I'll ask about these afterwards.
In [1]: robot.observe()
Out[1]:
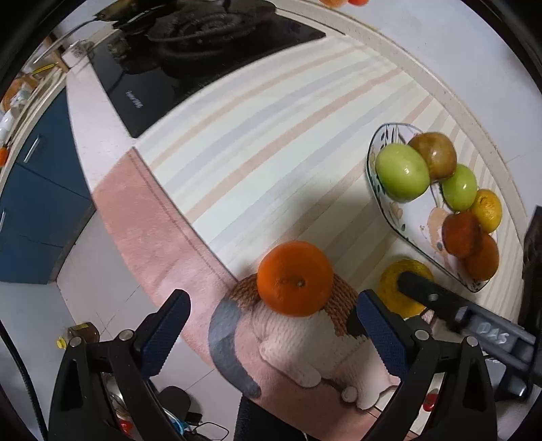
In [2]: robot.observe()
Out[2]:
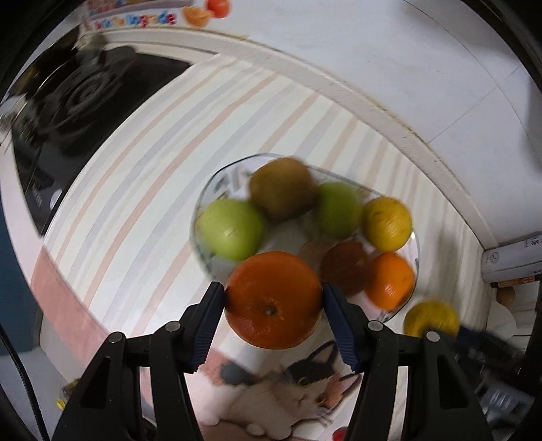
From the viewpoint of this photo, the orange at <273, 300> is 11 centimeters away.
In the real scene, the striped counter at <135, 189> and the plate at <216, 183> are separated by 11 centimeters, point to point.
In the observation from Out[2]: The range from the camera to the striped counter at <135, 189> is 22 centimeters.
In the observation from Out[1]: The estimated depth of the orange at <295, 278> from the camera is 15 centimeters.
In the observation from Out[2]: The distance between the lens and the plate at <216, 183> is 21 centimeters.
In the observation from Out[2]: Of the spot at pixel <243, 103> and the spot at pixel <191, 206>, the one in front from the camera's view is the spot at pixel <191, 206>.
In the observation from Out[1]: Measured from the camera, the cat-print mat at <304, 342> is 18 centimeters away.
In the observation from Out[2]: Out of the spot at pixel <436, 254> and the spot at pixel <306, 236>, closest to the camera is the spot at pixel <306, 236>.
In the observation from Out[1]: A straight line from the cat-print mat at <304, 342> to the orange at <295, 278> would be 9 centimeters long.
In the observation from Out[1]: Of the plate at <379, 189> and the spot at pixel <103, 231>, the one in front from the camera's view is the plate at <379, 189>.
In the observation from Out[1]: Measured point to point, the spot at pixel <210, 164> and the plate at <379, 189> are 18 centimeters apart.
